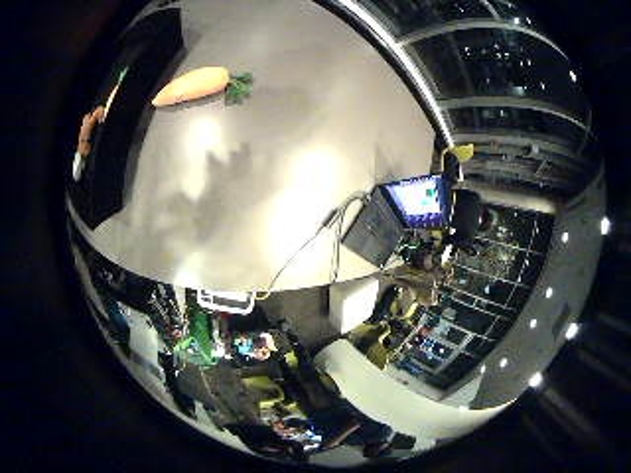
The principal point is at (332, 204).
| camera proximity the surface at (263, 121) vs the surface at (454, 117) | The surface at (263, 121) |
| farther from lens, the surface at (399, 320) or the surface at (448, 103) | The surface at (399, 320) |
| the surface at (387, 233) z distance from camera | 62.8 centimetres |
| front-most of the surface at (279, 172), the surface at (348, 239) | The surface at (279, 172) |
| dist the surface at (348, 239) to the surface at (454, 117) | 342.0 centimetres |
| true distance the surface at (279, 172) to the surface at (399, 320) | 368.4 centimetres |
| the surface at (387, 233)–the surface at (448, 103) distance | 254.3 centimetres |
